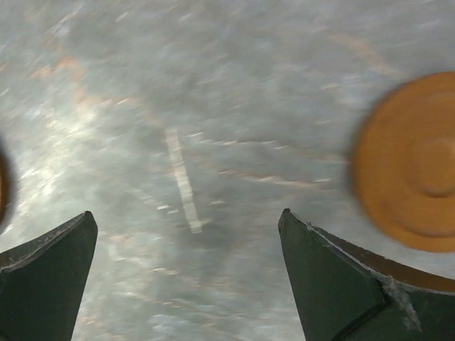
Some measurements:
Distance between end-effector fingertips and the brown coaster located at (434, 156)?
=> Approximately 0.164 meters.
